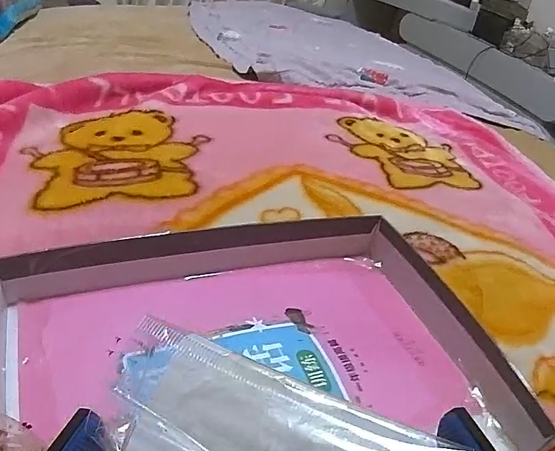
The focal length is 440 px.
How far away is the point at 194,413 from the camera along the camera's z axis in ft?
0.307

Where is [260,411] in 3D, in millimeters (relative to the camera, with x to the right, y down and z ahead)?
(-4, 42, 94)

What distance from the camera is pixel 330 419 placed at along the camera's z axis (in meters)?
0.093

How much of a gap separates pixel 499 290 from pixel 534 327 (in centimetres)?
5.0

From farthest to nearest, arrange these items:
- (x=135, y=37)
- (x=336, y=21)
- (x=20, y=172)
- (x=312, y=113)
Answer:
(x=336, y=21) → (x=135, y=37) → (x=312, y=113) → (x=20, y=172)

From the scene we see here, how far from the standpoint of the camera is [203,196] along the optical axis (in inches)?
15.84

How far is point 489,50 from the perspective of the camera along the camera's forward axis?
1794 mm

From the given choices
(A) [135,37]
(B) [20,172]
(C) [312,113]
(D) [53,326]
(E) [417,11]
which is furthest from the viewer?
(E) [417,11]

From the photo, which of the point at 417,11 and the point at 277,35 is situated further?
the point at 417,11

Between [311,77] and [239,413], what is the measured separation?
0.736 metres

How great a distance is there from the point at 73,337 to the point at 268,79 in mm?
594

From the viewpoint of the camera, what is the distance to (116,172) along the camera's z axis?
1.359 feet

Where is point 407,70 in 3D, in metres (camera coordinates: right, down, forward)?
(0.322, -0.398, 1.031)

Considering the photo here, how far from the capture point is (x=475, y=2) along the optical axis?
209.8 cm

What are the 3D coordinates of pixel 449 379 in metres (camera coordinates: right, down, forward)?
(0.119, 0.102, 0.272)

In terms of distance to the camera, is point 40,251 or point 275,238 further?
point 275,238

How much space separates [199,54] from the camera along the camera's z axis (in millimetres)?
858

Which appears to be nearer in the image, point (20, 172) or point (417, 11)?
point (20, 172)

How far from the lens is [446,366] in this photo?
283 millimetres

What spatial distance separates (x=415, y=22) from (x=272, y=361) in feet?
7.958

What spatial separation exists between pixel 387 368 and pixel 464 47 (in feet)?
6.902

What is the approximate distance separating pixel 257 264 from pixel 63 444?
25.3 cm

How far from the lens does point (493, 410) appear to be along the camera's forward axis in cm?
24.9
